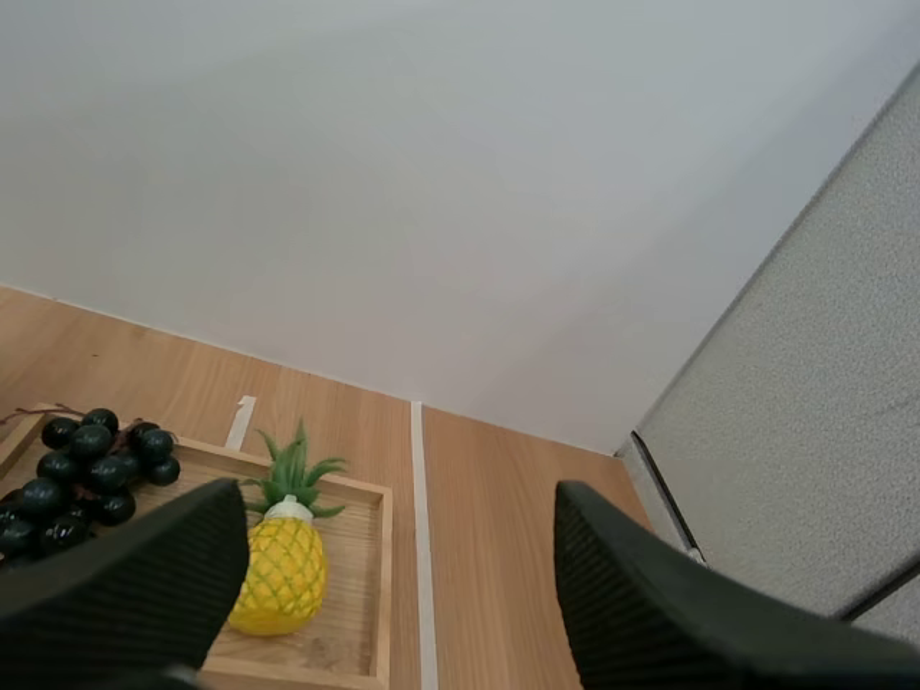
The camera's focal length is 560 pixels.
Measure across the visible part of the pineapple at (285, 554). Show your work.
Physical span: about 13.4 cm
Opposite edges: (276, 634), (302, 423)
Apparent span = sqrt((302 - 276)^2 + (634 - 423)^2) = 213 px
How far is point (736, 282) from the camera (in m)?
0.572
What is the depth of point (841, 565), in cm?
43.1
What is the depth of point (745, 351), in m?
0.561
